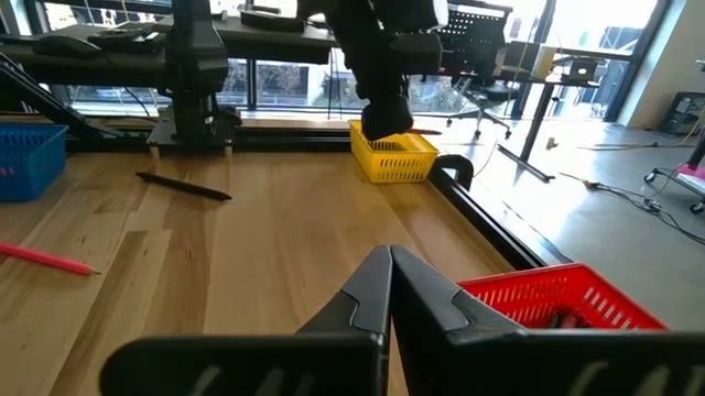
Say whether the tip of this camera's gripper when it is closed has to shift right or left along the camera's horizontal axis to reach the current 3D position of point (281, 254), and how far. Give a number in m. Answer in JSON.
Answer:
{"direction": "left", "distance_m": 0.092}

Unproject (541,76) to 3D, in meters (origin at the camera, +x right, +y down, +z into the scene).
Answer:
(1.267, -0.849, 2.471)

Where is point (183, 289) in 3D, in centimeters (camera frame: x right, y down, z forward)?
(-15.7, 8.2, 31.5)

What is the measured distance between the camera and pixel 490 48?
2.248m

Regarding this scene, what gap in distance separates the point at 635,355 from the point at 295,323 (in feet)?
0.947

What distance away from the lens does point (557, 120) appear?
4415 millimetres

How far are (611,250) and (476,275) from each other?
212.3cm

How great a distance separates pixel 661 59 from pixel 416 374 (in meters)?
5.697

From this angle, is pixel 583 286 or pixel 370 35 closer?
pixel 583 286

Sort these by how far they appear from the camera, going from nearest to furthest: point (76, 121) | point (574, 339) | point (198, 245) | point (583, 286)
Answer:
1. point (574, 339)
2. point (583, 286)
3. point (198, 245)
4. point (76, 121)

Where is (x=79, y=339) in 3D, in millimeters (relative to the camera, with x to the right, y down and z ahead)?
(-207, 105, 261)

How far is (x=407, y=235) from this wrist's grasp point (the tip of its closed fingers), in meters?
0.328

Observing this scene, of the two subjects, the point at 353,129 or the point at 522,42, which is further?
the point at 522,42

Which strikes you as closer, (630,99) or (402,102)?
(402,102)

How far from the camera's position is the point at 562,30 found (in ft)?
12.742

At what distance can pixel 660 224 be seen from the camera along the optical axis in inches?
93.17

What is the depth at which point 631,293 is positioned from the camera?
5.614 feet

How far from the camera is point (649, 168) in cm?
334.1

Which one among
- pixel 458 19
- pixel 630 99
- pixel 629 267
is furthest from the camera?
pixel 630 99

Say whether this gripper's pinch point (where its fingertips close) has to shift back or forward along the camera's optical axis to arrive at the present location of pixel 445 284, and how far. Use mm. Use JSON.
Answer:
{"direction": "back", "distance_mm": 32}

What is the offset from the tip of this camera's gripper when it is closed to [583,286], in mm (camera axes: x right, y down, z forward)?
(187, 60, 203)

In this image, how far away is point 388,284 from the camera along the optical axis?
0.256 ft

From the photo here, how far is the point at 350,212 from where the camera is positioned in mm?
464

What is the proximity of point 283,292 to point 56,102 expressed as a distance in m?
0.449

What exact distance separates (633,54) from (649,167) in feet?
5.895

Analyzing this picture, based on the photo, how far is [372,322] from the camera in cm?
6.1

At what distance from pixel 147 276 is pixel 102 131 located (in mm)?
331
